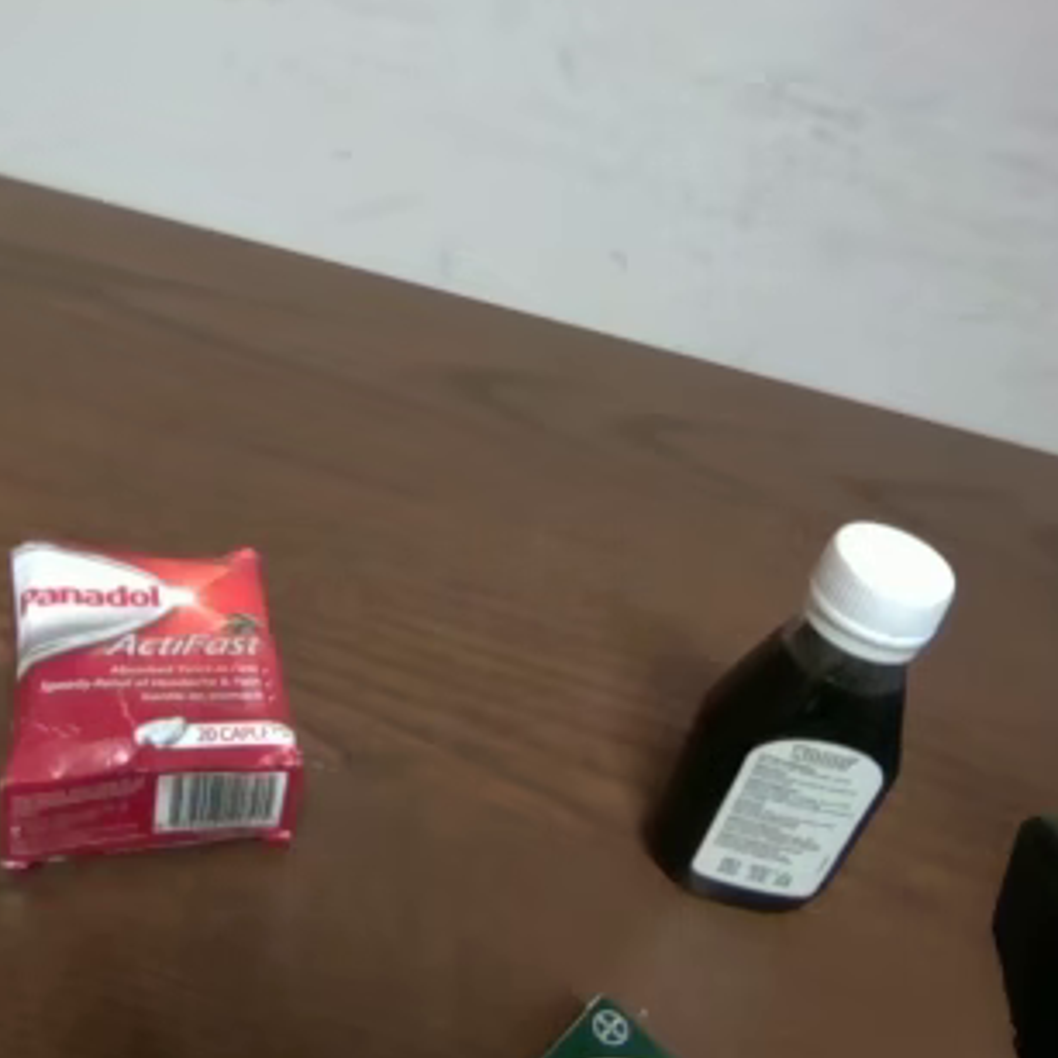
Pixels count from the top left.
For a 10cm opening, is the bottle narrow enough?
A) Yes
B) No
A
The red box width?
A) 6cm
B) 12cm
A
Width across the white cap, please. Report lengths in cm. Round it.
3cm
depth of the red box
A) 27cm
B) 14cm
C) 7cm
A
